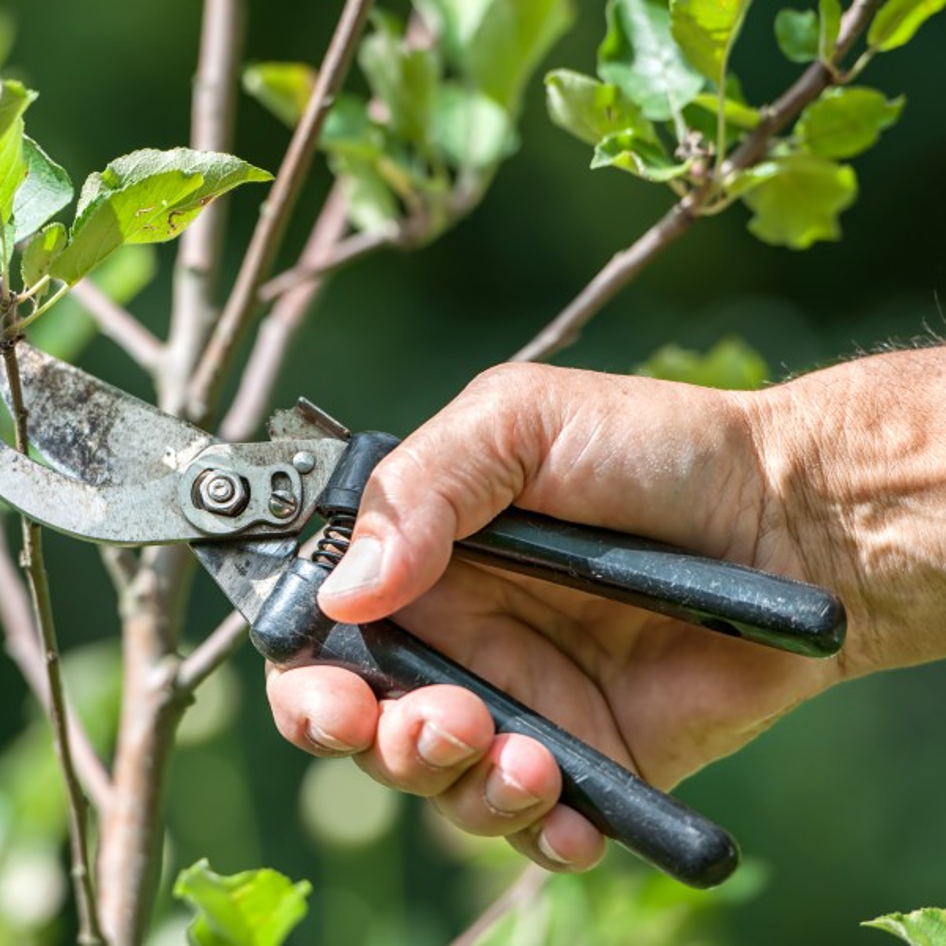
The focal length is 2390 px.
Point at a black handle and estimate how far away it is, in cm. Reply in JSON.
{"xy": [574, 757], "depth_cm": 51.4}
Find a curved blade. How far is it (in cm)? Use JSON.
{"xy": [60, 491], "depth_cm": 51.7}
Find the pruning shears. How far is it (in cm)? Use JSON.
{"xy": [278, 582], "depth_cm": 54.2}
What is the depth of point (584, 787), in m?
0.510
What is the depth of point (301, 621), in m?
0.532
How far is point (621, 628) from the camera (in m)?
0.617
